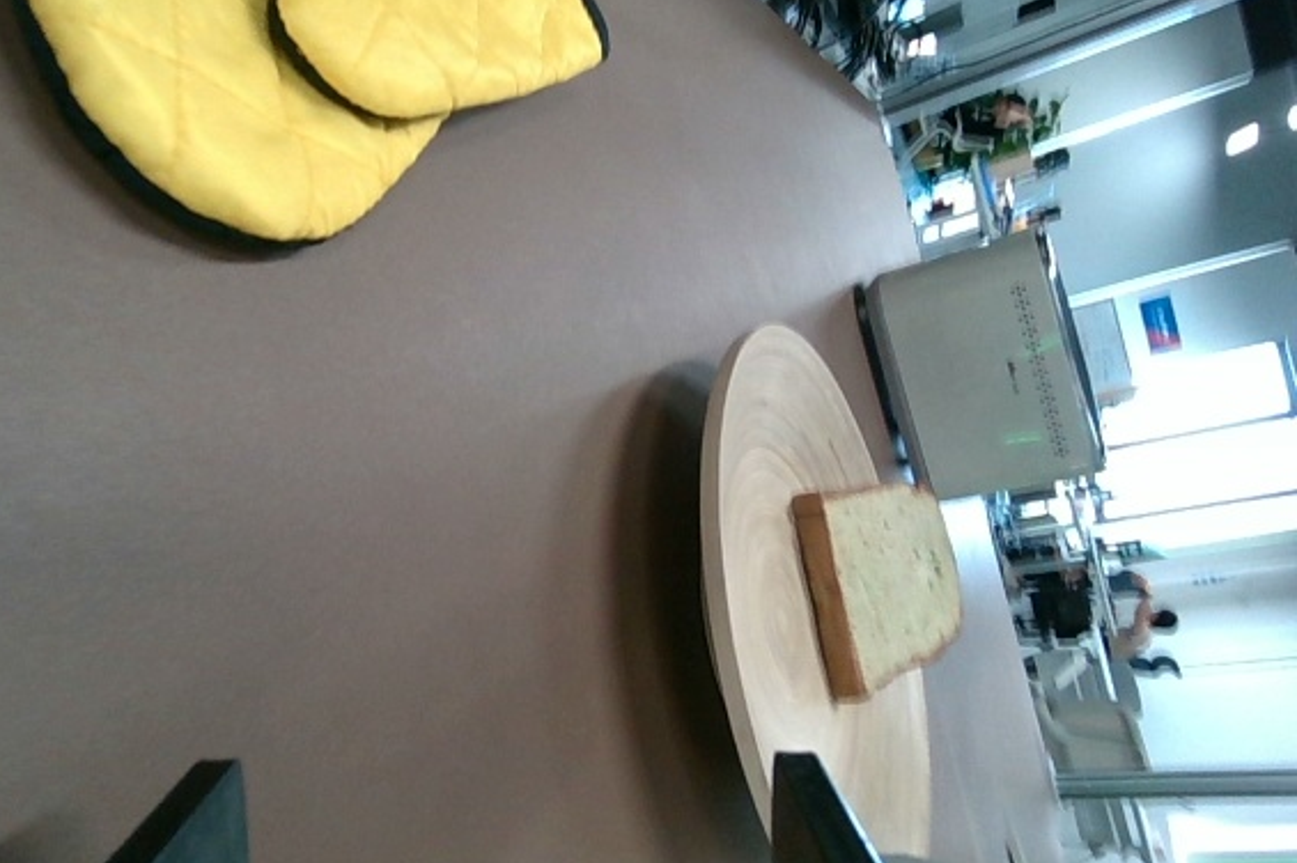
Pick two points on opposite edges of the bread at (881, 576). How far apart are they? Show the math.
Actual span ~ 10.7 cm
Edges: (864, 490), (901, 674)
Span in the image = sqrt((901 - 864)**2 + (674 - 490)**2) = 188 px
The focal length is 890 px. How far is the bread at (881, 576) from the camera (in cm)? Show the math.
Distance from the camera = focal length * actual span / span in the image = 890 * 10.7 / 188 = 50.7 cm
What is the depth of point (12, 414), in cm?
16.3
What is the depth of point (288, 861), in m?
0.19
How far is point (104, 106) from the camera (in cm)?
17.8
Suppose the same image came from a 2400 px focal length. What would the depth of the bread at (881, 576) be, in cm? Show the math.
Distance from the camera = focal length * actual span / span in the image = 2400 * 10.7 / 188 = 136.6 cm
